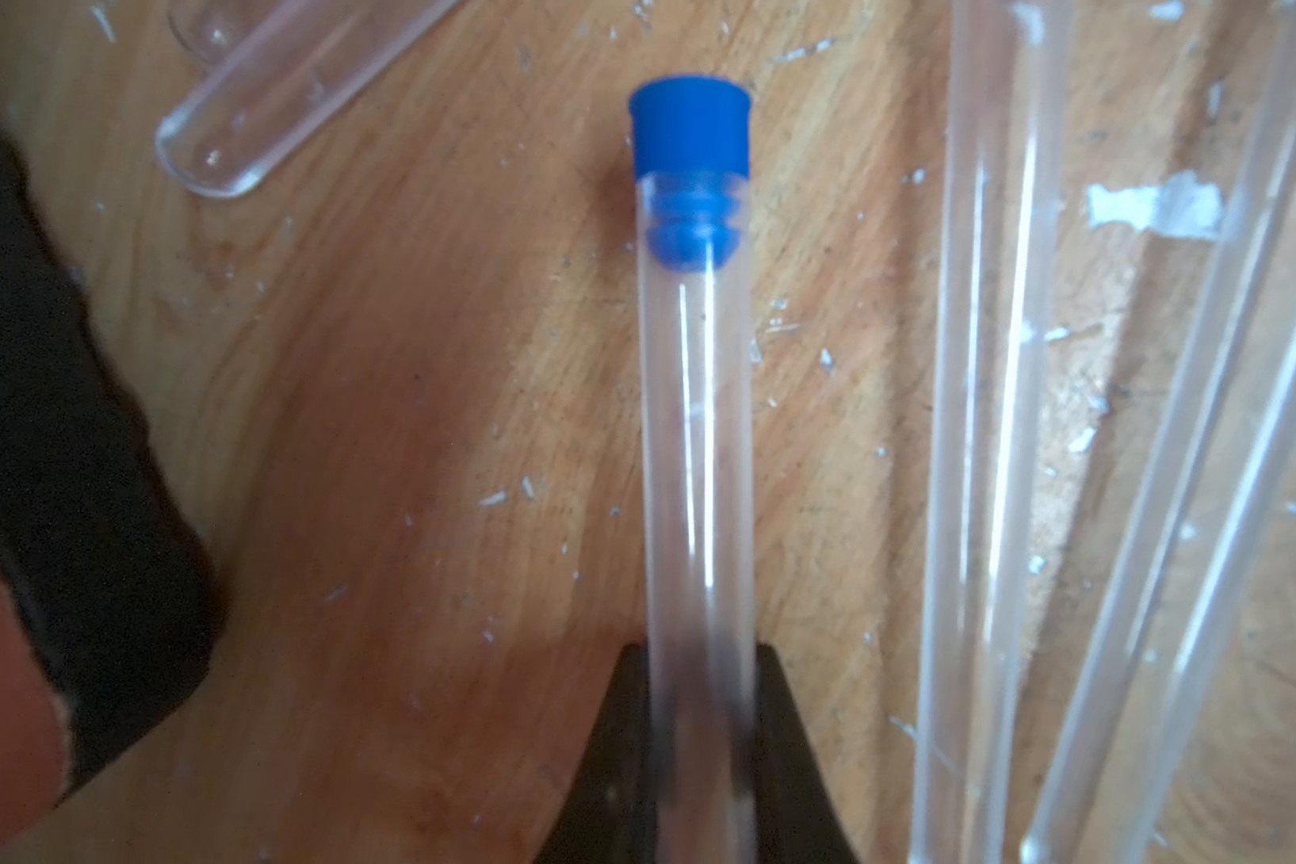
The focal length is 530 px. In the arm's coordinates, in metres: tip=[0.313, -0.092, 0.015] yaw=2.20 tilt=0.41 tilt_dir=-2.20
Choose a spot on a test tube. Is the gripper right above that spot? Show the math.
Test tube: at (696, 716)
Spot straight below the gripper: (714, 674)
Gap right in the image ~ -0.001 m
Gap up in the image ~ 0.003 m
Image right, in the arm's axes = (cos(yaw), sin(yaw)) = (cos(2.20), sin(2.20)) = (-0.589, 0.808)
Image up, in the arm's axes = (-sin(yaw), cos(yaw)) = (-0.808, -0.589)
Move = gap right * image right + gap up * image up = -0.001 * (-0.589, 0.808) + 0.003 * (-0.808, -0.589) = (-0.002, -0.003) m
Target = tip + move = (0.313, -0.092) + (-0.002, -0.003) = (0.311, -0.095) m
Length of the move = sqrt((-0.002)**2 + (-0.003)**2) = 0.004 m
Lined up (within 0.02 m)? 0.004 < 0.02, so yes
